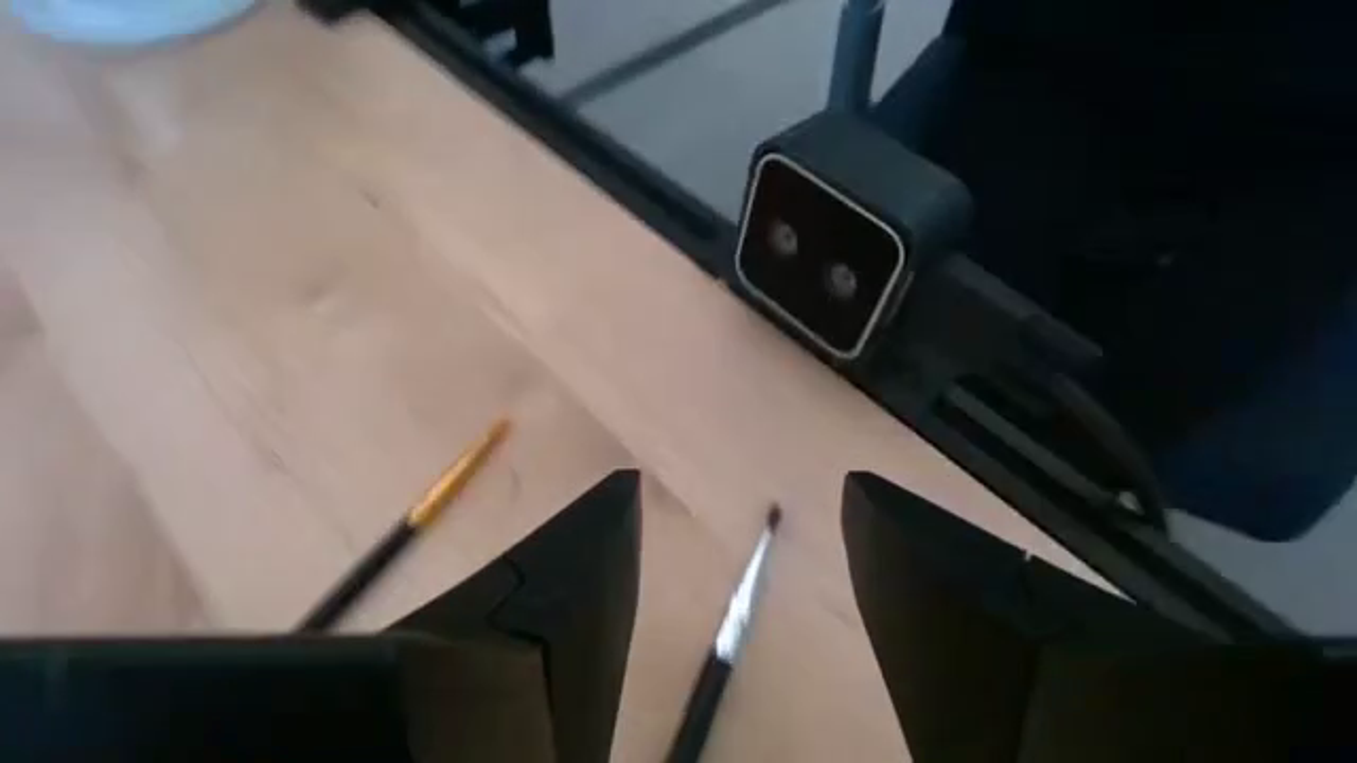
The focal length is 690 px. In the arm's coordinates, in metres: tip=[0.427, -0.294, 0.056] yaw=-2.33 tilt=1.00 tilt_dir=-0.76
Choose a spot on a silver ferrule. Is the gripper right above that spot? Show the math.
Silver ferrule: at (728, 622)
Going straight down, the gripper lands at: (731, 621)
Gap right in the picture ≈ -0.001 m
Gap up in the picture ≈ -0.001 m
Picture right, in the arm's axes = (cos(yaw), sin(yaw)) = (cos(-2.33), sin(-2.33)) = (-0.688, -0.725)
Picture up, in the arm's axes = (-sin(yaw), cos(yaw)) = (0.725, -0.688)
Move = gap right × picture right + gap up × picture up = -0.001 × (-0.688, -0.725) + (-0.001) × (0.725, -0.688) = (0.000, 0.001) m
Target = tip + move = (0.427, -0.294) + (0.000, 0.001) = (0.427, -0.293) m
Length of the move = √(0.000² + 0.001²) = 0.001 m
Lined up (within 0.02 m)? 0.001 < 0.02, so yes
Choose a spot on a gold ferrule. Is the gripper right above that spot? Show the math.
Gold ferrule: at (452, 482)
Going straight down, the gripper lands at: (731, 621)
Gap right in the picture ≈ -0.067 m
Gap up in the picture ≈ 0.031 m
Picture right, in the arm's axes = (cos(yaw), sin(yaw)) = (cos(-2.33), sin(-2.33)) = (-0.688, -0.725)
Picture up, in the arm's axes = (-sin(yaw), cos(yaw)) = (0.725, -0.688)
Move = gap right × picture right + gap up × picture up = -0.067 × (-0.688, -0.725) + 0.031 × (0.725, -0.688) = (0.069, 0.027) m
Target = tip + move = (0.427, -0.294) + (0.069, 0.027) = (0.496, -0.267) m
Length of the move = √(0.069² + 0.027²) = 0.074 m
Lined up (within 0.02 m)? 0.074 ≥ 0.02, so no
